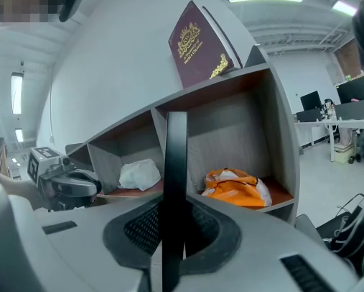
How far is the maroon book near (198, 45) from me, looking through this camera in inches? Digits only.
7
What's the camera depth reading for the spot at pixel (103, 217) in inches? Digits only.
2
When you look at this picture and think about how far things are from the camera, which would you say is nearer, the spot at pixel (163, 70) or the spot at pixel (212, 86)?
spot at pixel (212, 86)
If you stretched a string from the maroon book near (198, 45) straight to the spot at pixel (179, 63), how long would it be in inches? Digits only.
4
The spot at pixel (103, 217) from the spot at pixel (117, 168), distance in inches? Digits only.
18
What's the z-distance of the spot at pixel (179, 63) from the camera in inches? Digits only.
10
